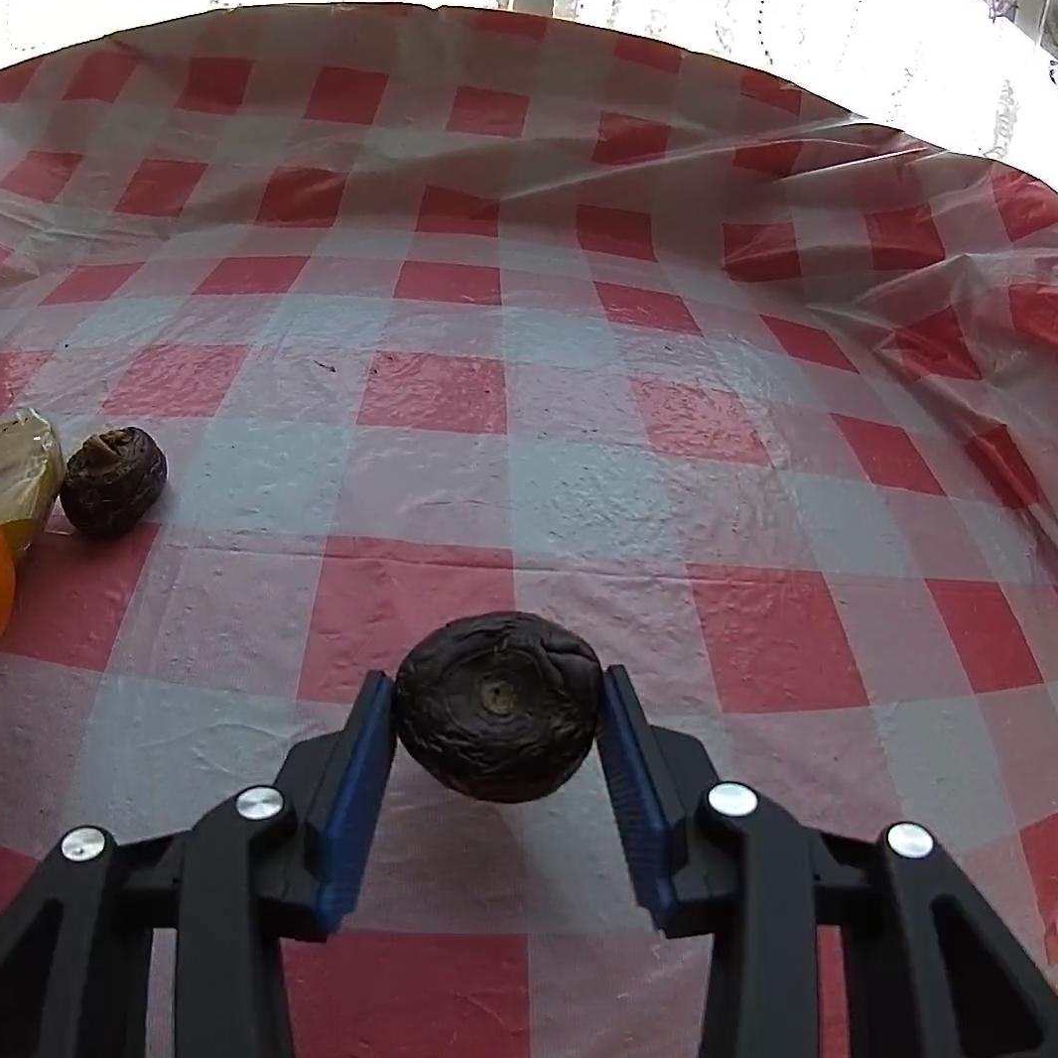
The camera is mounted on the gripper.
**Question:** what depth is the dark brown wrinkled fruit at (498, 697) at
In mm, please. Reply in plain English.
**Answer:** Seen from the camera, the dark brown wrinkled fruit at (498, 697) lies at a depth of 113 millimetres.

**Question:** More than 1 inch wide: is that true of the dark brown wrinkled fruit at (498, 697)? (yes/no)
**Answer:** Yes.

